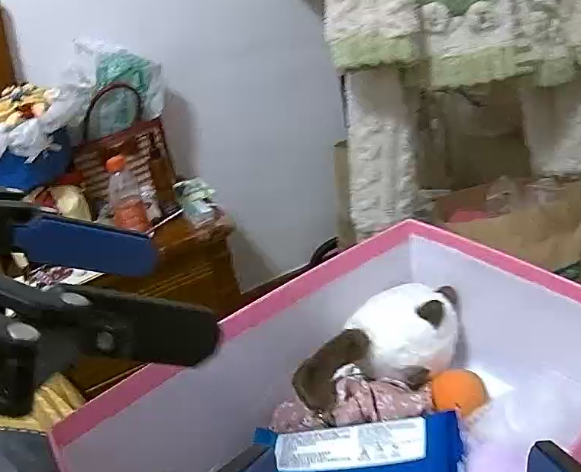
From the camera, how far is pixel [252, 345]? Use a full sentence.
From the lens, pixel [252, 345] is about 34.8 centimetres away.
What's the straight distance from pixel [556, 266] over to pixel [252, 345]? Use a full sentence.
The 3D distance between pixel [556, 266] and pixel [252, 345] comes to 90.7 centimetres.
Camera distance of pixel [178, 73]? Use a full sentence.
The distance from the camera to pixel [178, 73] is 131.5 centimetres.
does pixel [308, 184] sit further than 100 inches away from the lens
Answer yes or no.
No.
